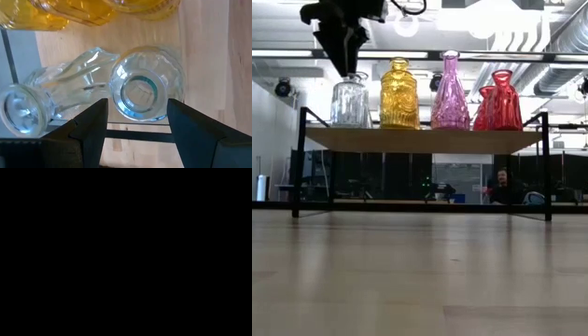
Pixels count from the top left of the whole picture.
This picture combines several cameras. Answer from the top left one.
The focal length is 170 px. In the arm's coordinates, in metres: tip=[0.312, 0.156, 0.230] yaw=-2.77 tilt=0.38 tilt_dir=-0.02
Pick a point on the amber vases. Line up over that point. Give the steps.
Amber vases: pixel (63, 4)
Spot straight below the gripper: (140, 106)
Error right in the image: about -0.069 m
Error up in the image: about 0.072 m
Image right, in the arm's axes = (cos(yaw), sin(yaw)) = (cos(-2.77), sin(-2.77)) = (-0.932, -0.363)
Image up, in the arm's axes = (-sin(yaw), cos(yaw)) = (0.363, -0.932)
Move = error right * image right + error up * image up = -0.069 * (-0.932, -0.363) + 0.072 * (0.363, -0.932) = (0.090, -0.042) m
Goal = tip + move = (0.312, 0.156) + (0.090, -0.042) = (0.402, 0.114) m
Length of the move = sqrt(0.090^2 + (-0.042)^2) = 0.099 m
Lined up before the move (within 0.02 m)? 0.099 >= 0.02, so no
